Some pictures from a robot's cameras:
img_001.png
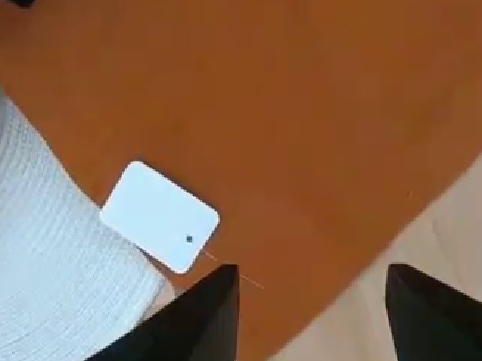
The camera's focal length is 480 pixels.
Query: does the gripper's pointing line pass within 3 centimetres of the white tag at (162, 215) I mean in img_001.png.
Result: Nope
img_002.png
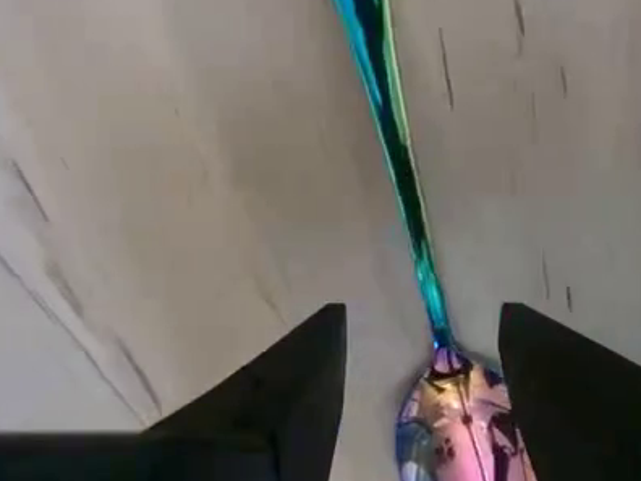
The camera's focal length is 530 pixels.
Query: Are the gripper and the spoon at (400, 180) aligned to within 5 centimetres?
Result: Yep
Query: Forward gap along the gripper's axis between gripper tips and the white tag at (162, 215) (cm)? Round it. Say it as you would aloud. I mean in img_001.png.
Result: Eleven centimetres
